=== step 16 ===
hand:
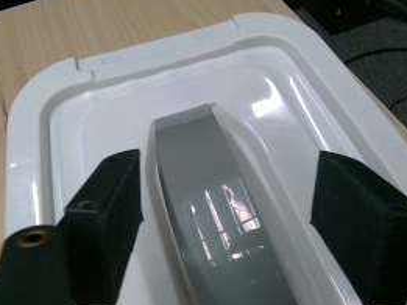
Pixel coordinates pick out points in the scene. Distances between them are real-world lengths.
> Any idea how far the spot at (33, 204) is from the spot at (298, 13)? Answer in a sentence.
It's about 59.0 inches.
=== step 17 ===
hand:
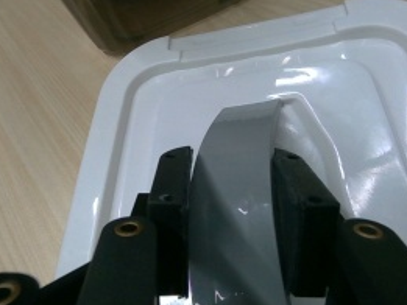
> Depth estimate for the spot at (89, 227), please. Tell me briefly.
Approximately 5.1 inches.
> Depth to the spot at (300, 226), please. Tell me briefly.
Depth: 2.7 inches.
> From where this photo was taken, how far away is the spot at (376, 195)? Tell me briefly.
Somewhere near 4.3 inches.
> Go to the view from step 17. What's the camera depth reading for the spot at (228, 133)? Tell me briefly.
Roughly 3.7 inches.
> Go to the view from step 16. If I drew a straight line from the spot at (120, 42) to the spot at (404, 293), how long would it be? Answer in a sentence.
My estimate is 14.8 inches.
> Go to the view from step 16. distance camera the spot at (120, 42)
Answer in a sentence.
The depth is 15.2 inches.
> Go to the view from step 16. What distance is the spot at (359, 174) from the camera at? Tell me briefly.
Roughly 3.2 inches from the viewpoint.
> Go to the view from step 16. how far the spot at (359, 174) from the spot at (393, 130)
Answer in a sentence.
I get 3.5 inches.
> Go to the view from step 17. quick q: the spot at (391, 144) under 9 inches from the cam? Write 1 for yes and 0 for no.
1
